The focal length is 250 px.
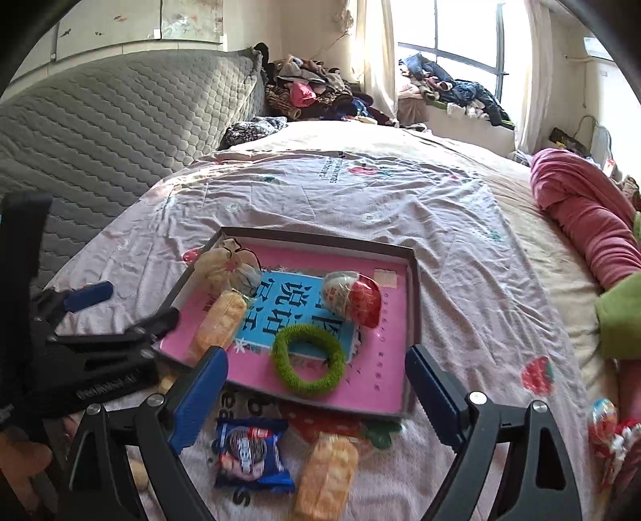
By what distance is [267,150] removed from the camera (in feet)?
2.411

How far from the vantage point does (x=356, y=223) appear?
403mm

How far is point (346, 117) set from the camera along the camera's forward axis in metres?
1.306

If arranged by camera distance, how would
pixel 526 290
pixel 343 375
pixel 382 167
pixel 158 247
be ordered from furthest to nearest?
pixel 382 167, pixel 158 247, pixel 526 290, pixel 343 375

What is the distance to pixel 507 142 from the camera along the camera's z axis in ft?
5.081

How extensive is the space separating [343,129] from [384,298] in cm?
101.4

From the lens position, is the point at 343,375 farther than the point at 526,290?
No

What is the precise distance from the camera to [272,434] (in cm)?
17.4

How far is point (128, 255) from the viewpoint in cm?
37.1

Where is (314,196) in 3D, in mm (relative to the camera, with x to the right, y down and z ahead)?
(-6, -162, 466)

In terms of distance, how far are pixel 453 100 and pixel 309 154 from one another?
2.009 metres

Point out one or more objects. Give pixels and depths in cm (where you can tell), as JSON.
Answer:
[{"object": "wrapped sweet", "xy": [603, 417]}, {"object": "green hair ring", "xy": [309, 369]}, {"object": "blue biscuit packet", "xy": [250, 453], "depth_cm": 15.8}]

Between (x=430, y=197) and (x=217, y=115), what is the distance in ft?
3.117

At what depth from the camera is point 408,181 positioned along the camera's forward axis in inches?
20.84

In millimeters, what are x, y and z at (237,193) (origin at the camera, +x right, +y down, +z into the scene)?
(-176, -186, 496)

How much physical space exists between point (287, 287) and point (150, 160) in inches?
28.47

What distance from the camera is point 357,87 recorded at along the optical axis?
1.546m

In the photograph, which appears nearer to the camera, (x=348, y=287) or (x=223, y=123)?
(x=348, y=287)
